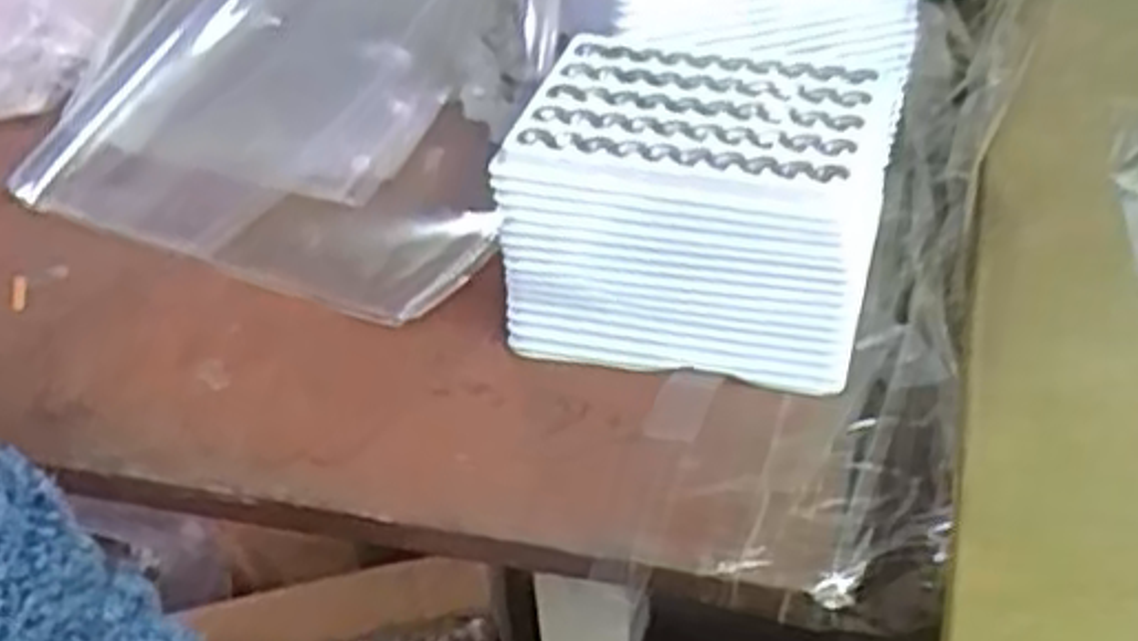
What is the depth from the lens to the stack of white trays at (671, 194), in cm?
48.2
